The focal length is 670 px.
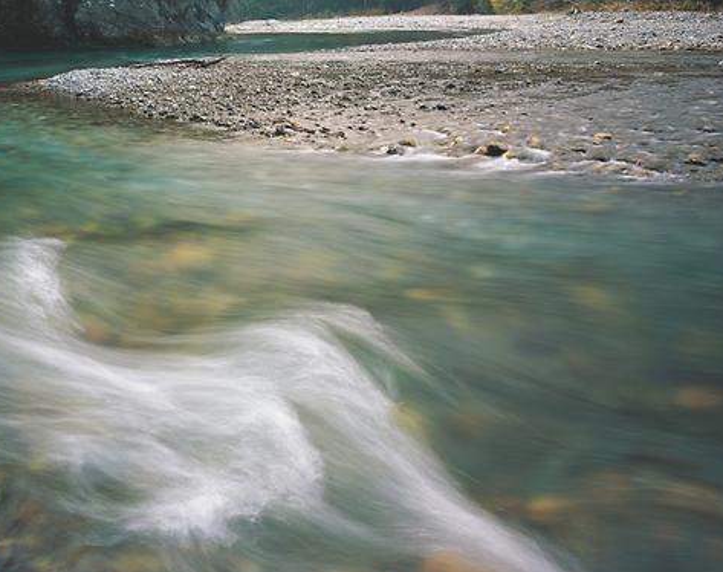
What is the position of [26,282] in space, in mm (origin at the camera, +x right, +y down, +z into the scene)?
(-1885, -24, 3598)

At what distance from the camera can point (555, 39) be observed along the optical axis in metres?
24.4

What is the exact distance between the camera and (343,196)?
219 inches

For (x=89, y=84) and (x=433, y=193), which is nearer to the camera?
(x=433, y=193)

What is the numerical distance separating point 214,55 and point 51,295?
21.3 metres

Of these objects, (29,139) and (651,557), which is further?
(29,139)

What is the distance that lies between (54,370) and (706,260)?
353 cm

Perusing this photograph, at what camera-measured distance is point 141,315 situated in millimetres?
3301

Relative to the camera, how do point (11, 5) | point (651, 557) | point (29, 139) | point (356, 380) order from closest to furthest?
point (651, 557)
point (356, 380)
point (29, 139)
point (11, 5)

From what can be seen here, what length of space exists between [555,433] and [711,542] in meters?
0.60

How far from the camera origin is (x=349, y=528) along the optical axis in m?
1.92

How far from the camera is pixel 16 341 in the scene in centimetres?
291

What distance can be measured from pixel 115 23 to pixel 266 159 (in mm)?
23820

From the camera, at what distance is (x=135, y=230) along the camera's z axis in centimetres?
470

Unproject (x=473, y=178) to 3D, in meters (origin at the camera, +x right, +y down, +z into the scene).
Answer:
(0.93, -0.91, 6.03)

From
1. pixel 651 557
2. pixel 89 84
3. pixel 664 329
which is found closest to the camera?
pixel 651 557

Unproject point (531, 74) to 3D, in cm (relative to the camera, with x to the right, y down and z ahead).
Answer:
(314, -398, 1369)

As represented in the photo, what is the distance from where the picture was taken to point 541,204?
522cm

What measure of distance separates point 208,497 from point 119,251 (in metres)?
2.69

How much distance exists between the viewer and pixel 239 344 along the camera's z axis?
298 cm

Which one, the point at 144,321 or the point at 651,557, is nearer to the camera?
the point at 651,557

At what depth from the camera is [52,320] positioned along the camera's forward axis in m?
3.17

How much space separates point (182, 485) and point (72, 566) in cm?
46
